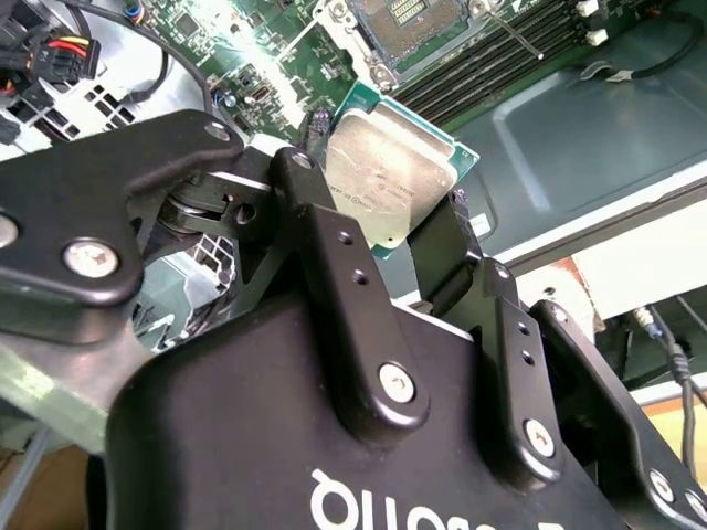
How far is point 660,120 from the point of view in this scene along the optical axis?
0.722 feet

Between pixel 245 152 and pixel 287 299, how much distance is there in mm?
53

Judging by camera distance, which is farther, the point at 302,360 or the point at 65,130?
the point at 65,130

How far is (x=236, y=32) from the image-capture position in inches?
11.05

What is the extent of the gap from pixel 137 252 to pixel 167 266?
263 mm

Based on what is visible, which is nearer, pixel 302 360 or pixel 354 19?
pixel 302 360

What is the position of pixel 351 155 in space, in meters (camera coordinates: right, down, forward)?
(0.000, -0.035, 0.140)

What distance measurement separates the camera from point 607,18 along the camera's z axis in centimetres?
26.3

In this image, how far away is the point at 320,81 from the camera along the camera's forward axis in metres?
0.301

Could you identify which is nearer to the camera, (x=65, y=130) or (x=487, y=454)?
(x=487, y=454)

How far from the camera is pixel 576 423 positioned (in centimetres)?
10.7

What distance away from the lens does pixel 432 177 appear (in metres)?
0.146

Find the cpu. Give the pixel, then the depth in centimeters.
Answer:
(392,182), 14.7 centimeters

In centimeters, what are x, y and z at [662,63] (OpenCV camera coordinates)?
(17.1, -11.0, 23.8)

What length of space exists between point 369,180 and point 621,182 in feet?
0.454

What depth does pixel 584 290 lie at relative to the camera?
44.4cm

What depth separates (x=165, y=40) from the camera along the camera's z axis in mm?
284

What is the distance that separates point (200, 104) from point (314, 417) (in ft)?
1.047
